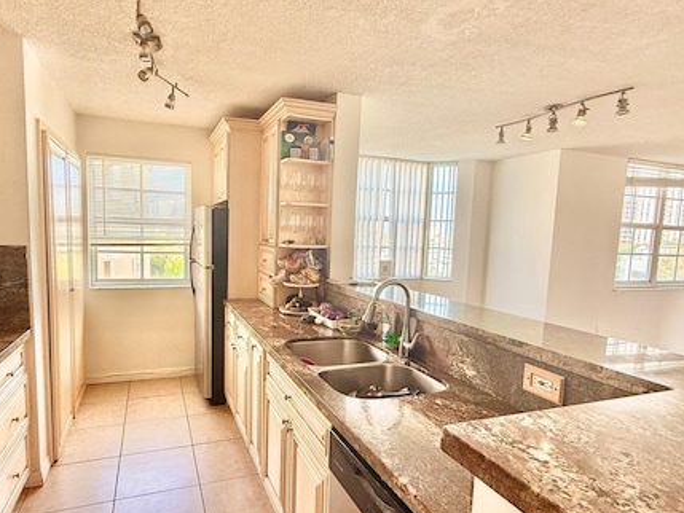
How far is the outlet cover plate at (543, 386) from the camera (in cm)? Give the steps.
Opposite edges: (522, 376), (564, 392)
Real span ≈ 13.8 cm
Apparent span = √((564 - 522)² + (392 - 376)²) = 45 px
Focal length ≈ 420 px
Depth = focal length · real span / apparent span = 420 · 13.8 / 45 = 128.8 cm
